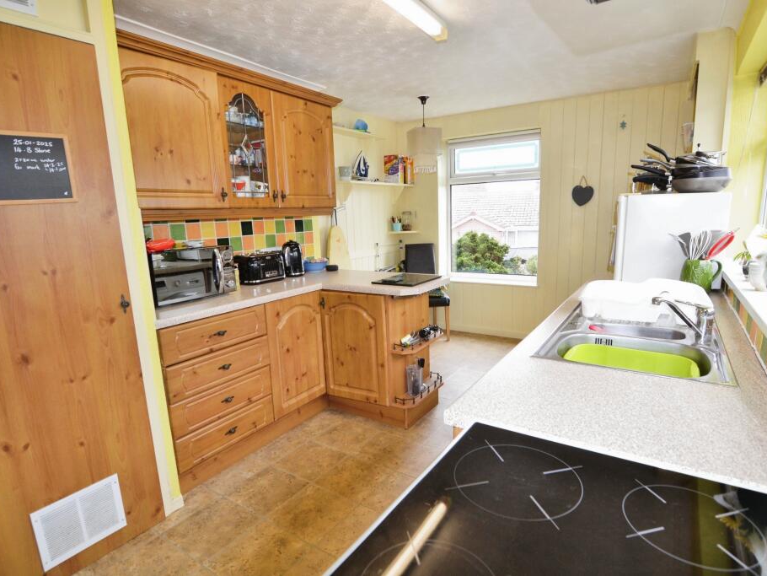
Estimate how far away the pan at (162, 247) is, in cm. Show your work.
Edge pixels: (145, 246), (175, 244)
Physical size ≈ 15.7 cm
Size in the image = √((175 − 145)² + (246 − 244)²) = 30 px
Focal length ≈ 380 px
Depth = focal length × physical size ÷ size in the image = 380 × 15.7 ÷ 30 = 198.9 cm
